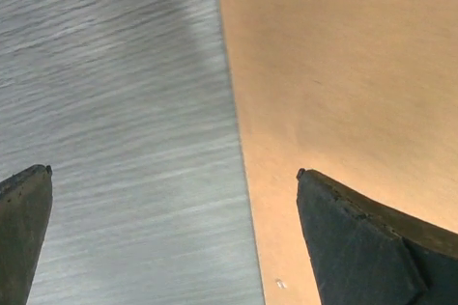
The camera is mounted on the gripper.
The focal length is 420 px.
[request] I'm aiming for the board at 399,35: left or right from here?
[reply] Right.
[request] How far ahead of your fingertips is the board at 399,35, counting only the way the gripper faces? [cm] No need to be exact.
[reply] ~3 cm.
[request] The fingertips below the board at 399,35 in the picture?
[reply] Yes.
